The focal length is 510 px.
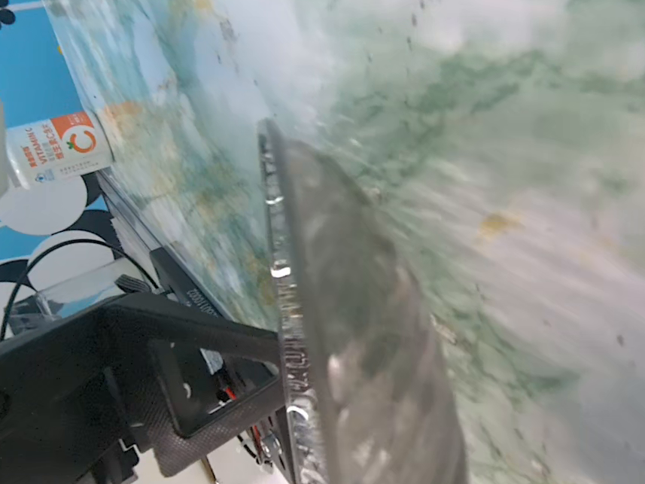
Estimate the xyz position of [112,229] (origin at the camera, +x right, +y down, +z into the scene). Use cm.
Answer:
(-22.5, -1.4, 62.7)

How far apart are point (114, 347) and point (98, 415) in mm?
23

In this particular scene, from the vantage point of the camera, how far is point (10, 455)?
172mm

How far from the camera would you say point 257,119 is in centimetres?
16.7

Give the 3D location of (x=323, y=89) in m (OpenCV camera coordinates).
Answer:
(0.002, -0.035, 0.125)

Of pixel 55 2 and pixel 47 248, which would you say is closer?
pixel 55 2

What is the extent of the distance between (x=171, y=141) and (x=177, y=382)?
0.392 ft

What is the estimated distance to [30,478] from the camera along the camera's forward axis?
0.577ft

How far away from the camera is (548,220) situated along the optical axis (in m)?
0.078

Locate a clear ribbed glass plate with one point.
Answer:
(369, 348)

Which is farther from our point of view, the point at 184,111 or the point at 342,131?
the point at 184,111

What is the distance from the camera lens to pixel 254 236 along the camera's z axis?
0.709ft

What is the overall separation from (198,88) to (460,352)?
0.471 ft

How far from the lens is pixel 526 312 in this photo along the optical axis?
0.296 feet

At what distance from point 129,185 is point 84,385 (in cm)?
26.5

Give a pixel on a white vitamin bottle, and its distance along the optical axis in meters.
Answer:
[64,145], 0.428 meters

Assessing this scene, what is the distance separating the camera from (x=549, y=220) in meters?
0.078

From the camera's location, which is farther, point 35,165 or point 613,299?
point 35,165

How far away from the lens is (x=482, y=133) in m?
0.084
